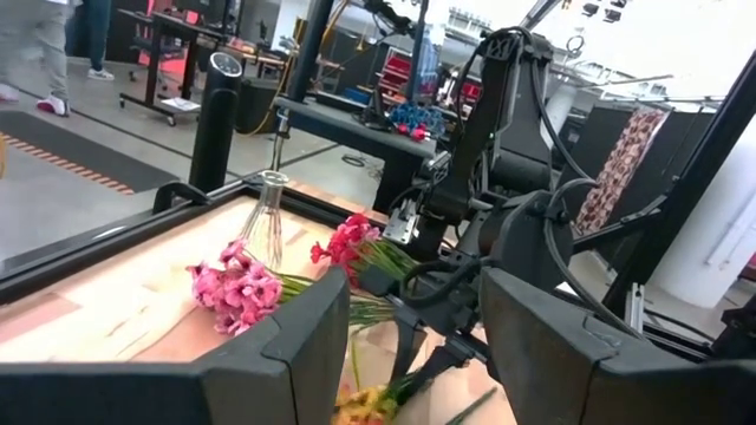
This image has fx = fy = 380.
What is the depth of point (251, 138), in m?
4.239
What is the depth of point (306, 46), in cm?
103.9
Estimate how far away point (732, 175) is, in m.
3.318
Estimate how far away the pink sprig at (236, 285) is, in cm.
36.9
